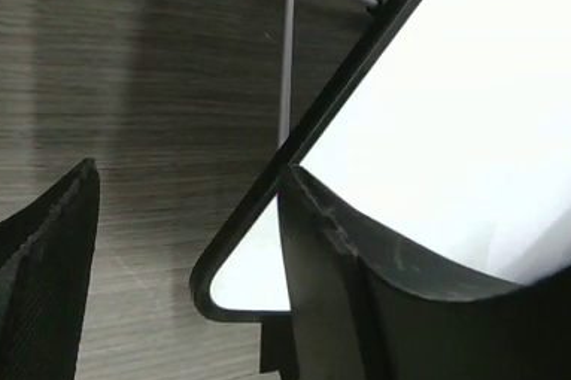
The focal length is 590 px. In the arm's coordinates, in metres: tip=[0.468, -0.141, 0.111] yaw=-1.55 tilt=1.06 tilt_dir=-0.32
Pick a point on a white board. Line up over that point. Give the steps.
White board: pixel (534, 67)
Spot straight below the gripper: (72, 169)
Offset right in the picture ≈ 0.104 m
Offset up in the picture ≈ 0.031 m
Picture right, in the arm's axes = (cos(yaw), sin(yaw)) = (cos(-1.55), sin(-1.55)) = (0.021, -1.000)
Picture up, in the arm's axes = (-sin(yaw), cos(yaw)) = (1.000, 0.021)
Move = offset right × picture right + offset up × picture up = 0.104 × (0.021, -1.000) + 0.031 × (1.000, 0.021) = (0.033, -0.103) m
New position = tip + move = (0.468, -0.141) + (0.033, -0.103) = (0.501, -0.244) m
Length of the move = √(0.033² + (-0.103)²) = 0.108 m
Lined up before the move (within 0.02 m)? 0.108 ≥ 0.02, so no
